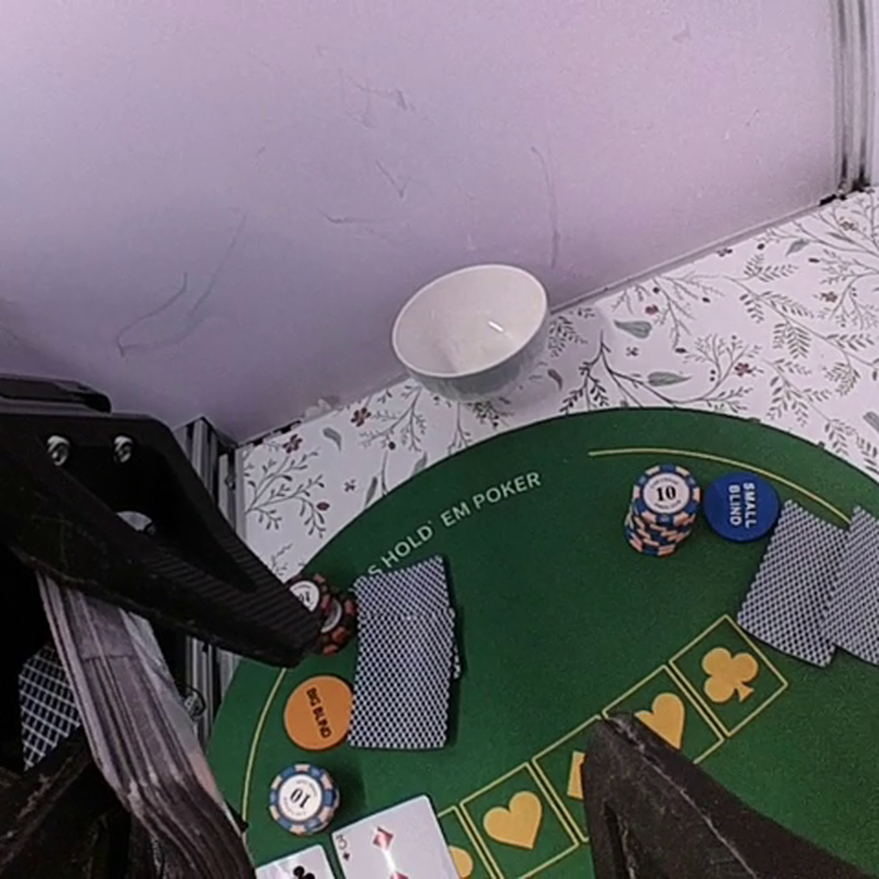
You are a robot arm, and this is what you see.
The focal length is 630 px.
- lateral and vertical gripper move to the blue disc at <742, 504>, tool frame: right by 9.2 in and down by 3.4 in
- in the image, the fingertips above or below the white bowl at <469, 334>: below
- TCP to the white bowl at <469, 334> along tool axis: 15.9 in
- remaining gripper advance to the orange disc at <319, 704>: 7.6 in
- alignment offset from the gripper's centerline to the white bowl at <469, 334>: right by 3.7 in and down by 1.8 in
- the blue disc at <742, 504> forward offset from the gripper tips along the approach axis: 8.2 in
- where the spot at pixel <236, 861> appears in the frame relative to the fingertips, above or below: below
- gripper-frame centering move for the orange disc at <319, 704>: left by 0.7 in and down by 8.5 in
